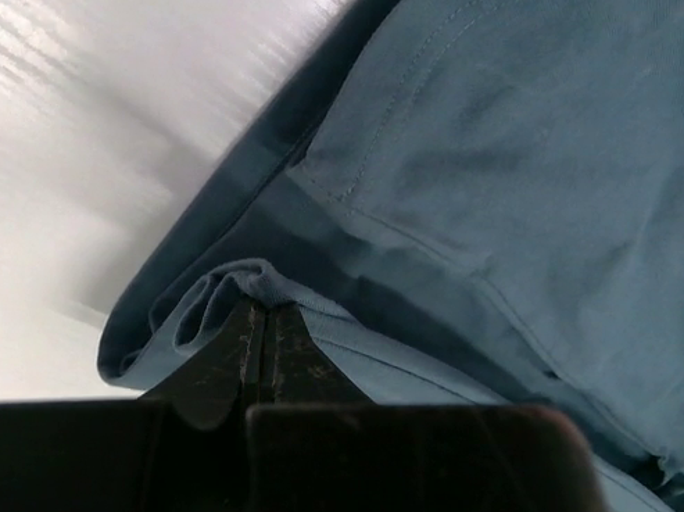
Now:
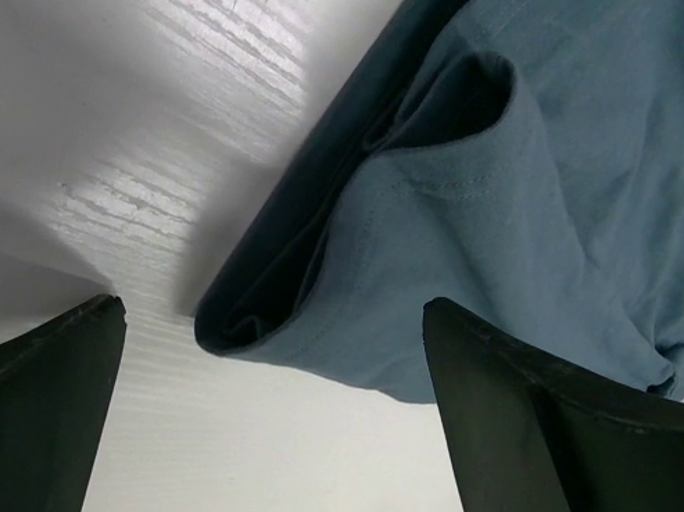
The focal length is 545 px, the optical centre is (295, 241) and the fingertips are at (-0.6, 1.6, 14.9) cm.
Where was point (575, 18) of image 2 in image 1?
[515, 68]
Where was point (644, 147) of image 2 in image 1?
[654, 220]
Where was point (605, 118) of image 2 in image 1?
[582, 183]
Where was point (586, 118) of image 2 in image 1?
[555, 177]
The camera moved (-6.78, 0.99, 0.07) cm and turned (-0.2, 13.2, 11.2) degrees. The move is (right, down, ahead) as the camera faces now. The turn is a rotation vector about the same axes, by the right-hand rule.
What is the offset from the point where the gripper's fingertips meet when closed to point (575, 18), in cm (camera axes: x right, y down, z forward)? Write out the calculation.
In image 1: (515, 68)
Lens distortion: small
With the camera's turn undone = (515, 68) rotated by (0.2, -13.2, -11.2) degrees = (345, 50)
Disparity in x = 345 - 575 = -230 px
Pixels from centre = 345 - 295 = 50 px
Depth = (focal length * move right - pixels from centre * move ahead) / disparity = (545 * (-6.78) - 50 * 0.07) / (-230) = (-3695.1 - 3.5) / (-230) = -3698.6 / (-230) = 16.1 cm
Right of the camera ≈ 8.4 cm
Down from the camera ≈ -6.7 cm
Offset = (right, down, depth) - fingertips = (8.4, -6.7, 16.1) - (-0.6, 1.6, 14.9) = (9.0, -8.3, 1.2) cm
If I closed now, would that point be between the fingertips? no
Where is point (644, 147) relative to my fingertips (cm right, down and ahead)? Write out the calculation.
In image 1: (654, 220)
Lens distortion: small
With the camera's turn undone = (654, 220) rotated by (0.2, -13.2, -11.2) degrees = (487, 170)
Disparity in x = 487 - 644 = -157 px
Pixels from centre = 487 - 295 = 192 px
Depth = (focal length * move right - pixels from centre * move ahead) / disparity = (545 * (-6.78) - 192 * 0.07) / (-157) = (-3695.1 - 13.44) / (-157) = -3708.54 / (-157) = 23.6 cm
Right of the camera ≈ 15.3 cm
Down from the camera ≈ -4.1 cm
Offset = (right, down, depth) - fingertips = (15.3, -4.1, 23.6) - (-0.6, 1.6, 14.9) = (15.9, -5.7, 8.7) cm
If I closed now, would that point be between the fingertips? no
